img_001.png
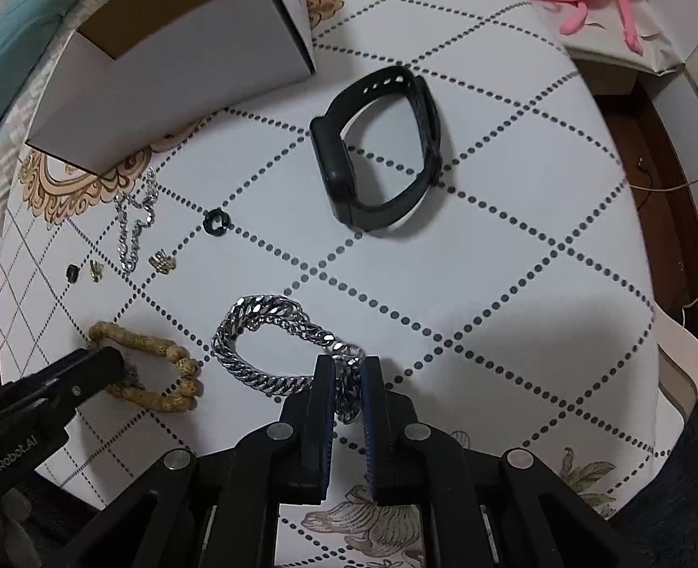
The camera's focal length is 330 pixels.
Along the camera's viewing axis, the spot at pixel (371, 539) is 121 millimetres out.
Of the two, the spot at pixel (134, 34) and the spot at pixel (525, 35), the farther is the spot at pixel (134, 34).
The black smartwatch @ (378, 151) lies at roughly 142 millimetres from the camera.
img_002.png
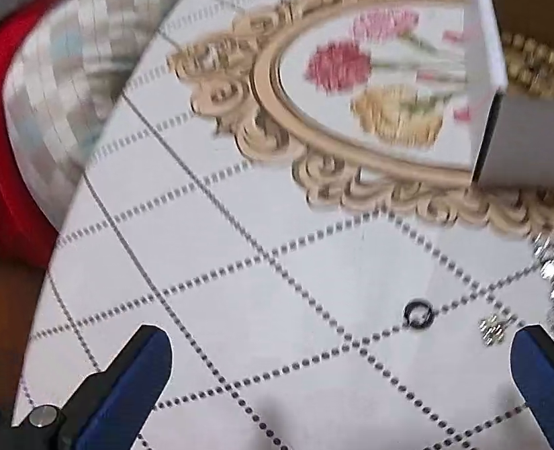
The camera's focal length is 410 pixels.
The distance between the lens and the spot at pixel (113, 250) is 236 millimetres.
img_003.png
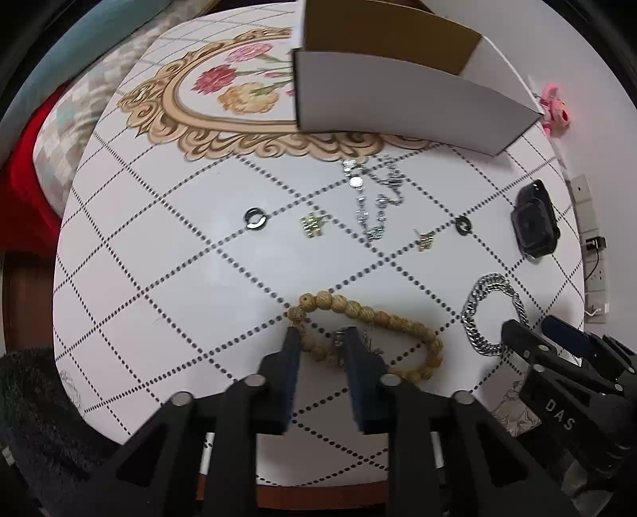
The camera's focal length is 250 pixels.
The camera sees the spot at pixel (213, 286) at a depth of 139 millimetres.
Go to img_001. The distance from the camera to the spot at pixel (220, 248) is 154 millimetres.
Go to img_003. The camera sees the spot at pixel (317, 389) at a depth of 134 millimetres.
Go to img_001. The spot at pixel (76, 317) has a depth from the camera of 179 millimetres.
